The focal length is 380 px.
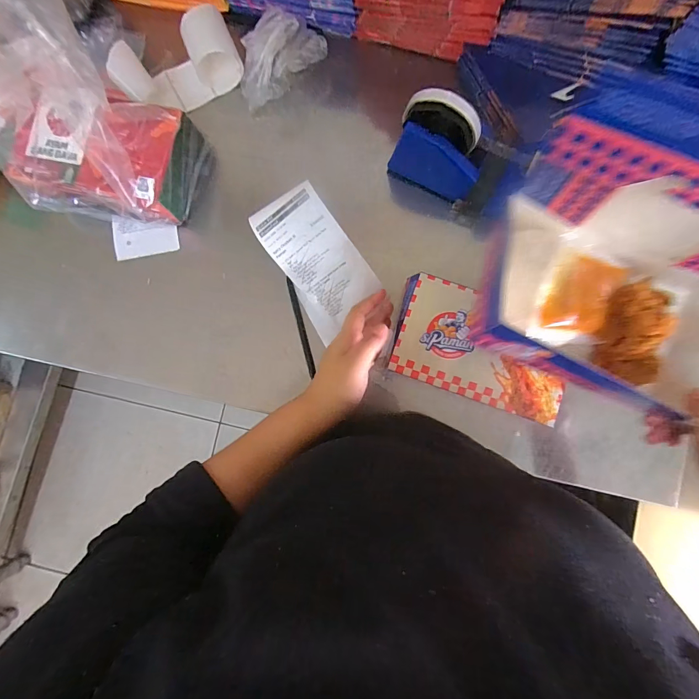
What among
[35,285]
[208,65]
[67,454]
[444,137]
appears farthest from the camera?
[67,454]

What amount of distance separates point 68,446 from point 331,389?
147.5 cm

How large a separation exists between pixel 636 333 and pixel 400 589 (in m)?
0.257

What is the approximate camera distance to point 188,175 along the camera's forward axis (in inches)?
17.55

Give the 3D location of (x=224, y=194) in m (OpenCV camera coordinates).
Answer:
(-0.158, -0.196, 0.474)

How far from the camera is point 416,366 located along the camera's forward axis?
389 mm

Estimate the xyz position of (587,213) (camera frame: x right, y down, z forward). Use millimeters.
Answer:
(169, -96, 266)

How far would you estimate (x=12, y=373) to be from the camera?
112.3 centimetres

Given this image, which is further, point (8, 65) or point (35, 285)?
point (35, 285)

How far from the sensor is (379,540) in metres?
0.292

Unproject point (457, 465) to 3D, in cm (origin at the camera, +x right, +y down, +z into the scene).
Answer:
(9.0, 9.7, 31.2)

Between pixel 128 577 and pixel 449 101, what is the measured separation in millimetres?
460

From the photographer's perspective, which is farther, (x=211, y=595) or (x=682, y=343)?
(x=682, y=343)

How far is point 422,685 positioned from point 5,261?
69.8cm

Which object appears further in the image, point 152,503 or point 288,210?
point 288,210

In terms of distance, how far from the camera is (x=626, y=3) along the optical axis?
1.208 ft

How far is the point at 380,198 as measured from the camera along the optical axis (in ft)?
1.528

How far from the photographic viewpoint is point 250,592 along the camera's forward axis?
25.9cm

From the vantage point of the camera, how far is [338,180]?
18.69 inches

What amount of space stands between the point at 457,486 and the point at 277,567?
0.150 metres

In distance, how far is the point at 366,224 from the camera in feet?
1.535

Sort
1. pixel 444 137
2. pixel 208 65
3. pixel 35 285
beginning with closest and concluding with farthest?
pixel 444 137, pixel 208 65, pixel 35 285

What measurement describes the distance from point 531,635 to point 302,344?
332mm
